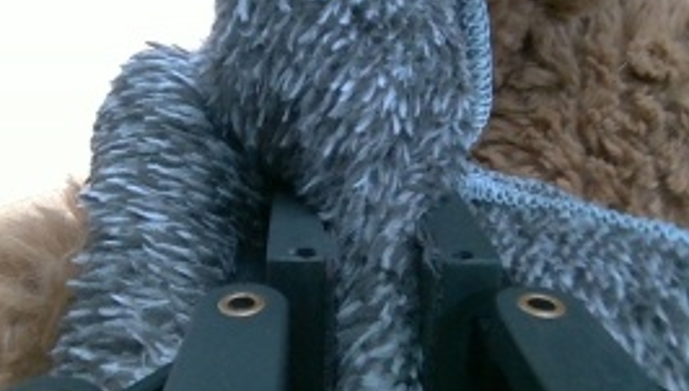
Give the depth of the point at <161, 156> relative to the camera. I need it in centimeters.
11.8 centimeters.
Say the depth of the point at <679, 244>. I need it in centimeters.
10.1 centimeters.
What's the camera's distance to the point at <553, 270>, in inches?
4.0 inches.
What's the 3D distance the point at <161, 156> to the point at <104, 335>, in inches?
1.6 inches.
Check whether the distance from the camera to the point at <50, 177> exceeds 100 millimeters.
Yes.
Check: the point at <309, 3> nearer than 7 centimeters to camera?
No.
